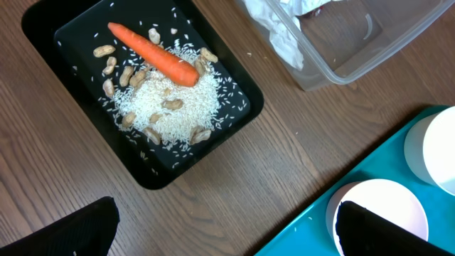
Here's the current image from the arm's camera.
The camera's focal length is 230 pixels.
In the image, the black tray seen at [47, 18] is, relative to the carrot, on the left.
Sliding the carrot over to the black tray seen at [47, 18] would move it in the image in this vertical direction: up.
